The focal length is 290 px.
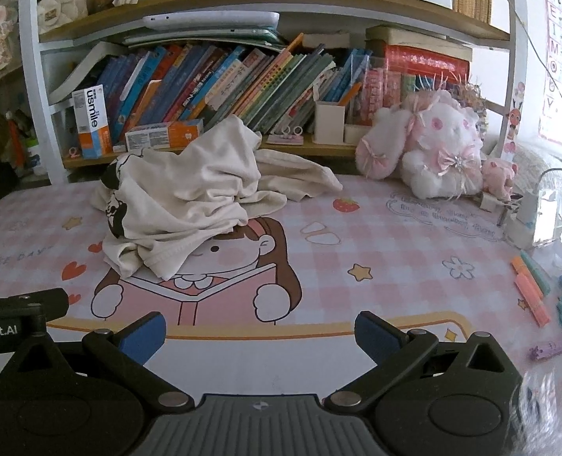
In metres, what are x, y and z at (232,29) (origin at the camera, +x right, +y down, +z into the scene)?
(-0.072, -0.327, 0.396)

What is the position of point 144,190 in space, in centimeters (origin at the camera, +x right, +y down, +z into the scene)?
(-14.2, -4.1, 28.2)

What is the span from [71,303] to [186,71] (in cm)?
44.7

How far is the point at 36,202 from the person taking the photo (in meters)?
0.424

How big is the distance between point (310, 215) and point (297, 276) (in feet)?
0.388

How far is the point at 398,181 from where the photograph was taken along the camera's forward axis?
1.578ft

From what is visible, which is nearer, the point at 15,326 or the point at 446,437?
the point at 446,437

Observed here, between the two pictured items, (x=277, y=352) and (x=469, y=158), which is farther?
(x=469, y=158)

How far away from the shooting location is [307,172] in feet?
1.328

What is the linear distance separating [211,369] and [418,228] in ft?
0.998

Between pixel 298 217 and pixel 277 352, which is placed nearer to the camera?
pixel 277 352

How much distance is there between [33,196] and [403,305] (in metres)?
0.671

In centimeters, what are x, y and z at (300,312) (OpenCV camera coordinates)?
(1.7, 7.2, 24.4)

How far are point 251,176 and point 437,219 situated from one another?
26.8 cm

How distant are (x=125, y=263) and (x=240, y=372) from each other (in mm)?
159

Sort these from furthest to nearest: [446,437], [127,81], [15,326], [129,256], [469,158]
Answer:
[127,81] → [469,158] → [129,256] → [15,326] → [446,437]

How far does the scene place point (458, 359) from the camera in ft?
0.211

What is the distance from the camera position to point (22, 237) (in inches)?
12.81

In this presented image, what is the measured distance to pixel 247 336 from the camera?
22.0 cm

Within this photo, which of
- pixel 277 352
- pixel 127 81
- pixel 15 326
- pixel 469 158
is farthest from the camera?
pixel 127 81

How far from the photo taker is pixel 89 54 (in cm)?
40.2

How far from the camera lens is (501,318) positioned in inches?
9.01

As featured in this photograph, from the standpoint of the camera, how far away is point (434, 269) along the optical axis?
11.53 inches
